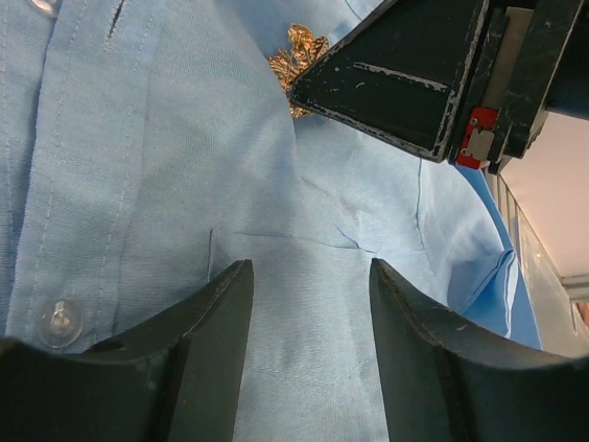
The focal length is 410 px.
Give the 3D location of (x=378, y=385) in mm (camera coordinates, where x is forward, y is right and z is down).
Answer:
(182, 38, 74)

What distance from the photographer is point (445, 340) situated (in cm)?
7.5

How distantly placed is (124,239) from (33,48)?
0.181 feet

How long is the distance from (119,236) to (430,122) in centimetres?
11.1

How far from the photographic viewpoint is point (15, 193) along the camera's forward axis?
0.098m

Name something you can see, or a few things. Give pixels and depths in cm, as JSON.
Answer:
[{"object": "brooch", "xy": [295, 56], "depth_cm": 18.3}]

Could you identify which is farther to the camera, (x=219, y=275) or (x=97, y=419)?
(x=219, y=275)

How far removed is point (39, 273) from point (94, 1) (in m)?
0.076

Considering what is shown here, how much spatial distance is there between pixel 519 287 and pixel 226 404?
271mm

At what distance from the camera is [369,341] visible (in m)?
0.186

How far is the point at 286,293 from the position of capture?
157mm

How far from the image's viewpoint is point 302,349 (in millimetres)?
156

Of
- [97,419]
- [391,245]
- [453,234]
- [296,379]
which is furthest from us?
[453,234]

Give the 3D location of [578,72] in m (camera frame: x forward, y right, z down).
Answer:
(0.114, 0.082, -0.043)

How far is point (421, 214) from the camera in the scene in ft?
0.842

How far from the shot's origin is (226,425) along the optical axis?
0.344ft

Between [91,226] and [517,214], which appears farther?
[517,214]

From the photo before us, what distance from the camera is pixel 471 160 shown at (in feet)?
0.426
